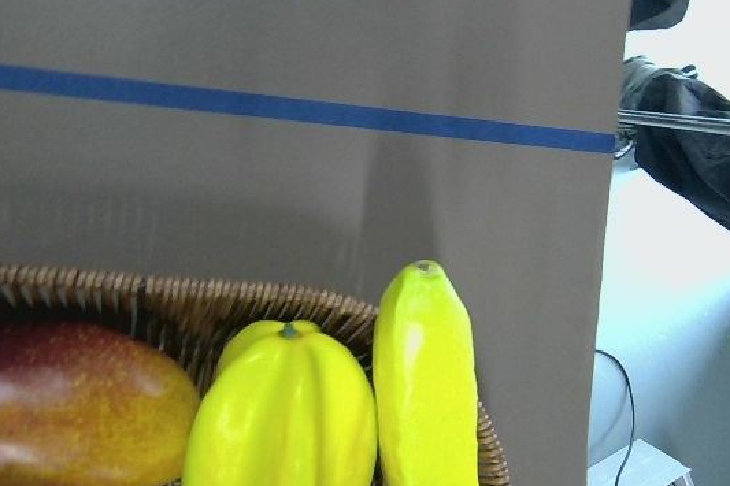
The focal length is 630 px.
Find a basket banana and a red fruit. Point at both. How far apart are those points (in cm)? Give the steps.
Basket banana: at (426, 388), depth ~ 21.6 cm
Red fruit: at (28, 414), depth ~ 20.4 cm
Gap across the image ~ 13.0 cm
Depth gap = 21.6 - 20.4 = 1.2 cm
Straight-line distance = sqrt(gap across the image**2 + depth gap**2) = sqrt(13.0**2 + 1.2**2) = 13.1 cm
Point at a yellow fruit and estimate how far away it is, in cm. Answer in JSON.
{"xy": [281, 422], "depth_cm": 21.1}
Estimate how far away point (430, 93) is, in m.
0.30
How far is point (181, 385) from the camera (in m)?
0.23
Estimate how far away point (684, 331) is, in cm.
131.2
